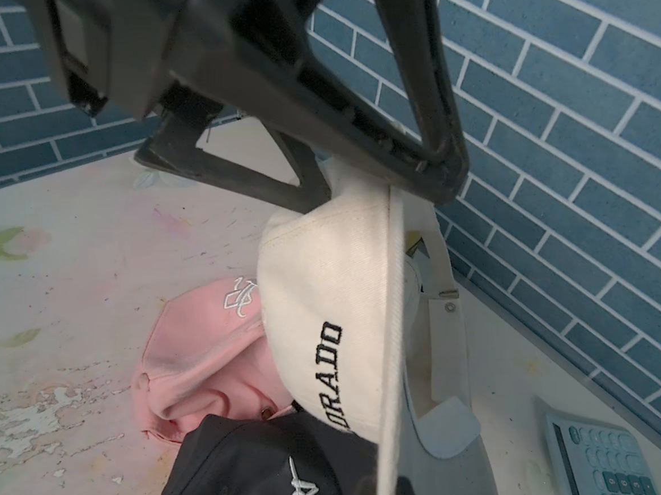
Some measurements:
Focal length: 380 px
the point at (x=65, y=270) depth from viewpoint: 0.511 m.
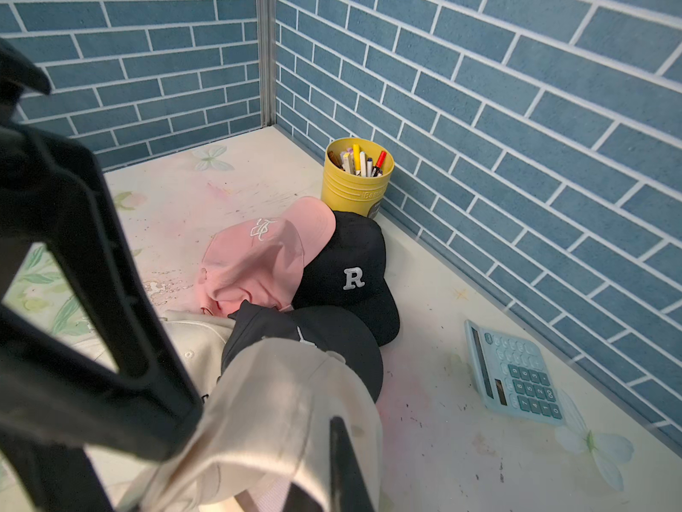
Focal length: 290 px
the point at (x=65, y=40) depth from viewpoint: 0.488 m.
